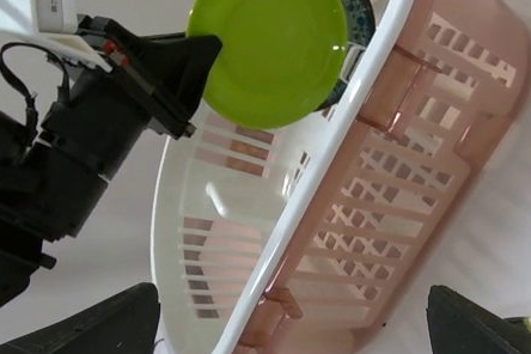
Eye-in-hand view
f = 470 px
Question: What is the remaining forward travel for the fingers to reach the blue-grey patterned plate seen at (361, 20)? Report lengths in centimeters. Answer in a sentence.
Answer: Along the gripper's pointing direction, the blue-grey patterned plate seen at (361, 20) lies ahead of the fingertips by 41cm.

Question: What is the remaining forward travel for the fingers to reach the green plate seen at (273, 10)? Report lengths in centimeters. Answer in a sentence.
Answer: Along the gripper's pointing direction, the green plate seen at (273, 10) lies ahead of the fingertips by 33cm.

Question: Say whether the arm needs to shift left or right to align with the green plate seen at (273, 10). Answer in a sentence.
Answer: To grasp the green plate seen at (273, 10), the jaws have to slide left.

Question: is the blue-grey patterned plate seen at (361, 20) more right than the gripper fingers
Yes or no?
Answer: yes

